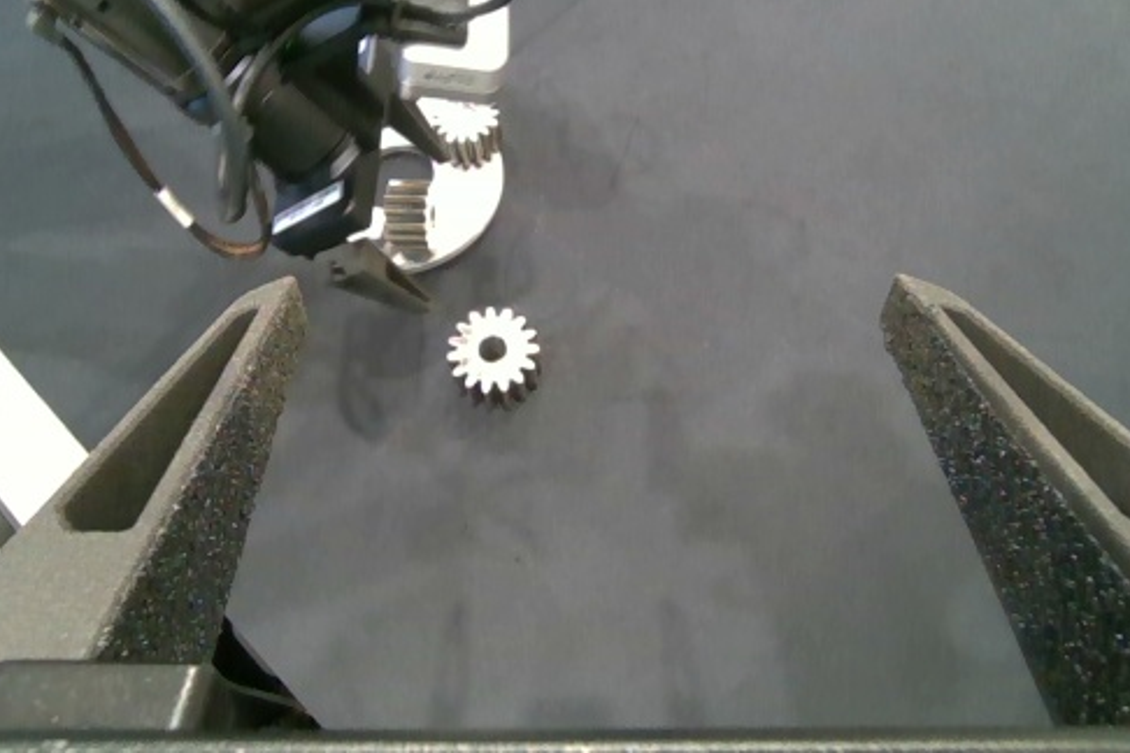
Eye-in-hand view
estimated width of the smaller gear at (496, 349) (meters) = 0.050
camera depth of the smaller gear at (496, 349) (meters) = 0.436
